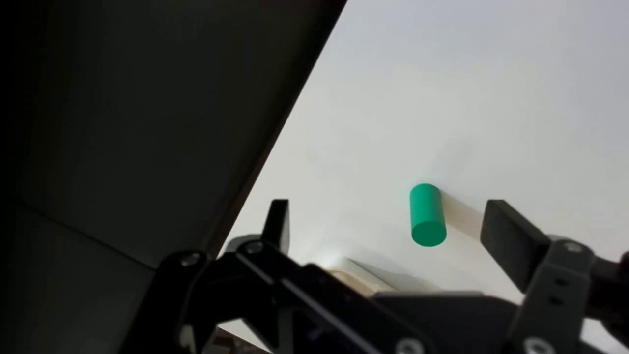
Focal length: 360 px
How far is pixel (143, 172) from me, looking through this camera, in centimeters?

51 centimetres

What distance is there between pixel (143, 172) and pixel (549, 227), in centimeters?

50 centimetres

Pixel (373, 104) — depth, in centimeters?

32 centimetres

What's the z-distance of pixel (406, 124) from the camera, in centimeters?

33 centimetres

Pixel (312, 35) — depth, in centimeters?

31 centimetres

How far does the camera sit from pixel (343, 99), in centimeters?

32 centimetres

